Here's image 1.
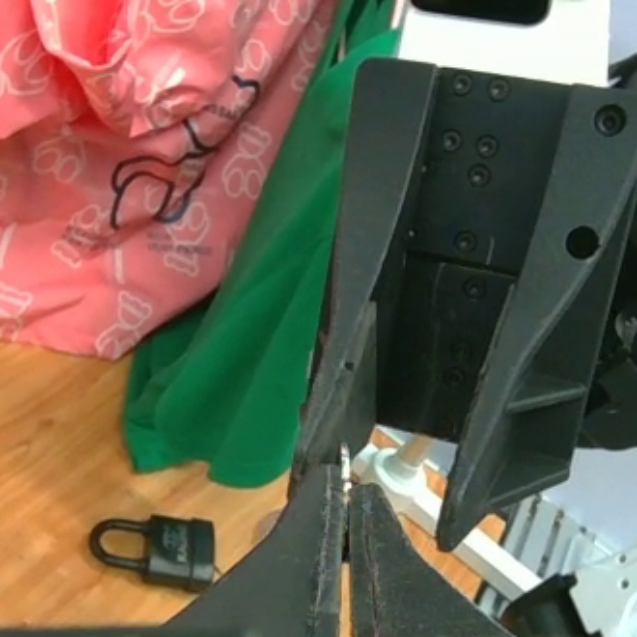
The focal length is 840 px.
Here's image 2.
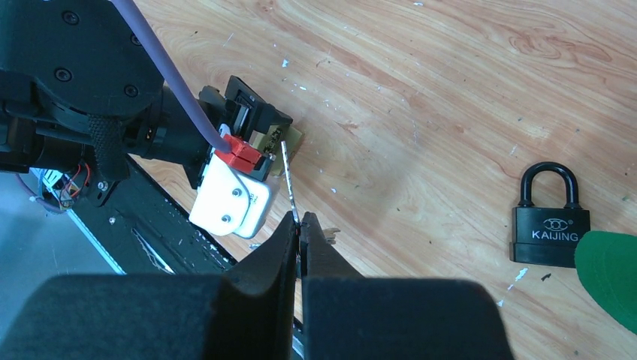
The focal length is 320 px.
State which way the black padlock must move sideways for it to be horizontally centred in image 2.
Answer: left
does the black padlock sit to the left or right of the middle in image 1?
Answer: left
